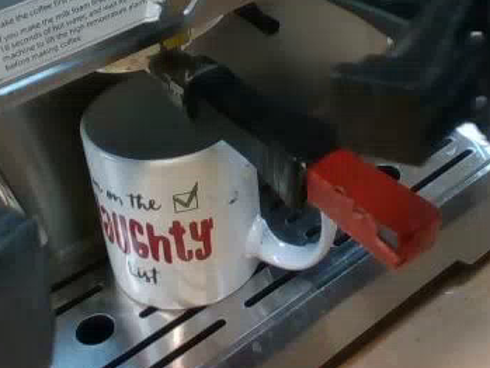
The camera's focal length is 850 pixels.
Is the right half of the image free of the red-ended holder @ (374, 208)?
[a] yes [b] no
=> [b] no
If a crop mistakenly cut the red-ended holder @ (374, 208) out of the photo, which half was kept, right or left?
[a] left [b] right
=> [a] left
